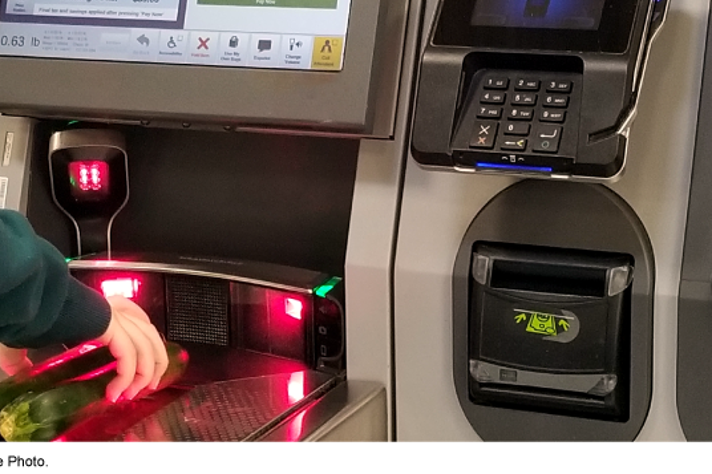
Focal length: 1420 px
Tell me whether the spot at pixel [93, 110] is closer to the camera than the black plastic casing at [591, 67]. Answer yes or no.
no
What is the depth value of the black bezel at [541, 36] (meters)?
1.060 meters
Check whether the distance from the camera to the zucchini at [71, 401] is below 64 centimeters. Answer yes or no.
no
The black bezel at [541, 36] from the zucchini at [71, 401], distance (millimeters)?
449 millimeters
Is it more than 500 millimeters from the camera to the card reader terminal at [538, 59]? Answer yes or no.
yes
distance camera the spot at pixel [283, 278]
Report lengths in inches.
46.9 inches
